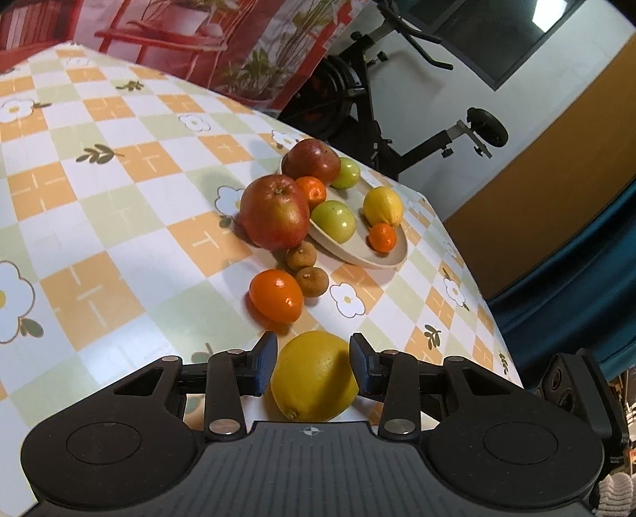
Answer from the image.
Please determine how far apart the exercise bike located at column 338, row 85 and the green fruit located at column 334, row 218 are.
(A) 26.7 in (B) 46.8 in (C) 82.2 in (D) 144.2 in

(B) 46.8 in

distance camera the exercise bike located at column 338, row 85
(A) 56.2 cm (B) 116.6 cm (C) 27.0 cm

(B) 116.6 cm

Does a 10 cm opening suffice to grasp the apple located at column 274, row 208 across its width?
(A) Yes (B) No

(A) Yes

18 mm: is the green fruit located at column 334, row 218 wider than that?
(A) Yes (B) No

(A) Yes

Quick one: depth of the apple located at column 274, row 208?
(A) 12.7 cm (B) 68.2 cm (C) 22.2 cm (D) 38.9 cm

(C) 22.2 cm

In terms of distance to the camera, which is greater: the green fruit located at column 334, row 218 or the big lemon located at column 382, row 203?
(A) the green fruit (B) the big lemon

(B) the big lemon

